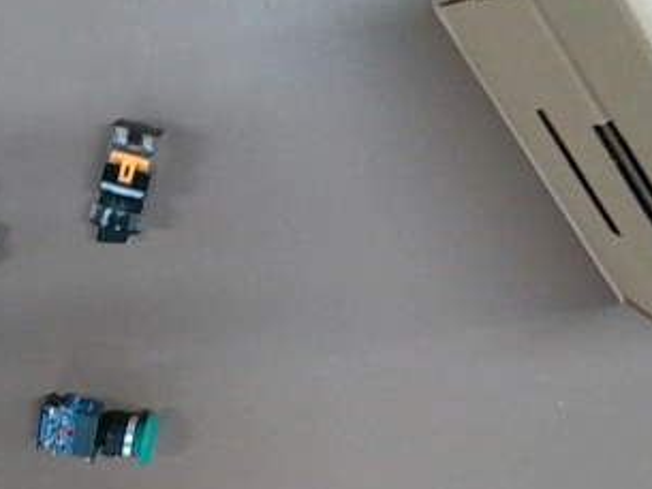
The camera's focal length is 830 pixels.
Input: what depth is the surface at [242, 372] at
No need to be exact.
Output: The estimated depth of the surface at [242, 372] from the camera is 58 centimeters.
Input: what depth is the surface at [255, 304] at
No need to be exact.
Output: The estimated depth of the surface at [255, 304] from the camera is 57 centimeters.
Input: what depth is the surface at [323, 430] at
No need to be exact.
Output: The estimated depth of the surface at [323, 430] from the camera is 59 centimeters.
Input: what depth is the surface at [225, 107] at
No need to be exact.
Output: The estimated depth of the surface at [225, 107] from the camera is 54 centimeters.
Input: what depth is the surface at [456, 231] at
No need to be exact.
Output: The estimated depth of the surface at [456, 231] from the camera is 57 centimeters.
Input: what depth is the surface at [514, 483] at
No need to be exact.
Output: The estimated depth of the surface at [514, 483] from the camera is 62 centimeters.
